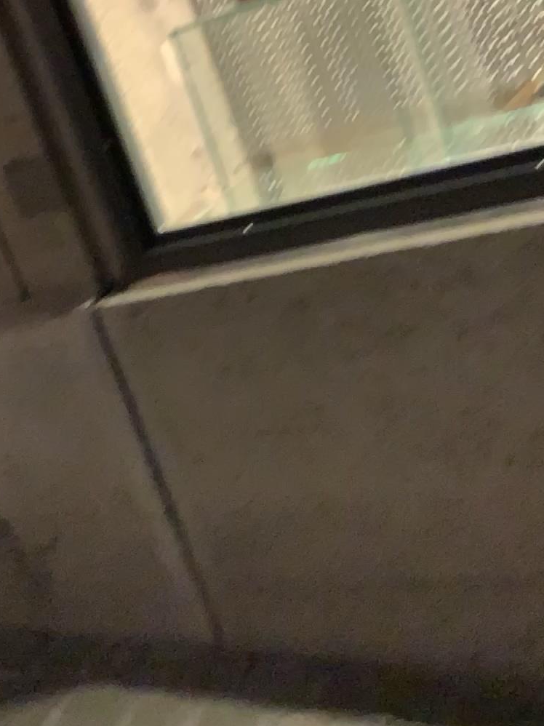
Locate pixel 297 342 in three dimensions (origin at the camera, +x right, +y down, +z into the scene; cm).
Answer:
(3, -3, 157)

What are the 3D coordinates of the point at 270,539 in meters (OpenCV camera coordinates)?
(0.00, 0.25, 1.74)

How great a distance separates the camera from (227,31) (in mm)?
2070

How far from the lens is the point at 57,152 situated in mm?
1621

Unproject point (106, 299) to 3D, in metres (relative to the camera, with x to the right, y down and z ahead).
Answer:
(-0.23, -0.09, 1.64)

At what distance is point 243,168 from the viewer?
84.1 inches

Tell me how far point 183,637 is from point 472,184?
0.86 metres

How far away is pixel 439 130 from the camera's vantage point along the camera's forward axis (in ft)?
5.01

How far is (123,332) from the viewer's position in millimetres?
1673

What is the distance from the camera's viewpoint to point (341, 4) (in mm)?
2000

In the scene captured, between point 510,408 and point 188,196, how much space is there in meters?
0.59

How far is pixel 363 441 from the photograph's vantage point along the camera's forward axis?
160 centimetres

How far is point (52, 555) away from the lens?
194cm

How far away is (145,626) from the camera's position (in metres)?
1.88
